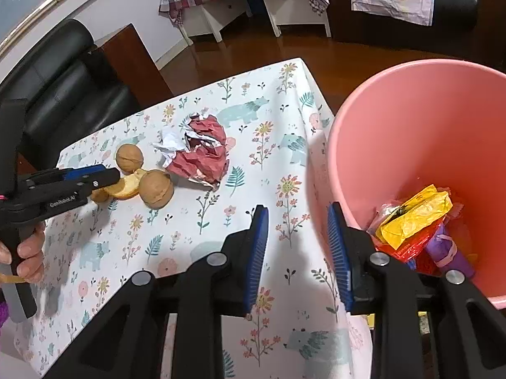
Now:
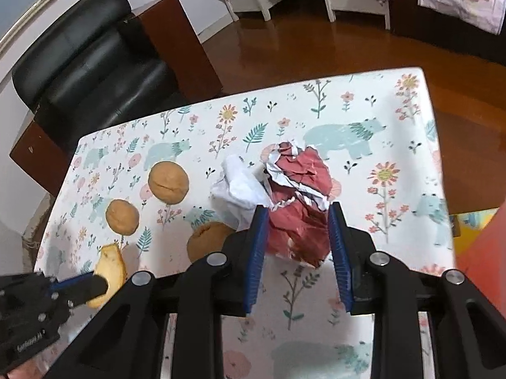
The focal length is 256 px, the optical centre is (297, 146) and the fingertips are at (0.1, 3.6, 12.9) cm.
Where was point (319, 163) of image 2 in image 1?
[216, 124]
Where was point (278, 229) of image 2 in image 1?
[189, 162]
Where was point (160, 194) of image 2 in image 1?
[124, 165]
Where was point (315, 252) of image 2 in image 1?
[211, 173]
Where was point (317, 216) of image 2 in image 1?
[212, 152]
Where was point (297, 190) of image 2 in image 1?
[201, 140]
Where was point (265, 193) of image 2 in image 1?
[184, 145]
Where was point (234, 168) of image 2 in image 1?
[166, 133]
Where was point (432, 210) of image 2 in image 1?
[290, 143]
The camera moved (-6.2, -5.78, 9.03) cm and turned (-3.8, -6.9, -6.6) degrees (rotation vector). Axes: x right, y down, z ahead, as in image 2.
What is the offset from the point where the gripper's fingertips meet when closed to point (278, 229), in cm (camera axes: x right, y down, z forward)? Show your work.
Same point in image 1: (189, 162)
Lens distortion: small
With the camera's turn undone = (189, 162) rotated by (3.8, 6.9, 6.6) degrees = (224, 134)
Shift in y = 134 - 229 = -95 px
Pixels from centre = 134 - 146 = -12 px
Depth = (focal length * move down - pixels from centre * move ahead) / shift = (256 * (-5.78) - (-12) * 9.03) / (-95) = (-1479.68 - (-108.36)) / (-95) = -1371.32 / (-95) = 14.4 cm
Right of the camera: about -1.1 cm
Down from the camera: about 4.9 cm
Offset = (right, down, depth) - fingertips = (-1.1, 4.9, 14.4) - (0.1, 3.6, 12.9) = (-1.2, 1.3, 1.5) cm
If I closed now, would that point be between the fingertips? maybe
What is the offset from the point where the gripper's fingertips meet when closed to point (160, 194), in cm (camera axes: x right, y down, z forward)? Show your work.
Same point in image 1: (124, 165)
Lens distortion: too large to triangulate
Depth: about 19.2 cm
Right of the camera: about -11.6 cm
Down from the camera: about 4.1 cm
Offset = (right, down, depth) - fingertips = (-11.6, 4.1, 19.2) - (0.1, 3.6, 12.9) = (-11.7, 0.5, 6.3) cm
If I closed now, would that point be between the fingertips? no
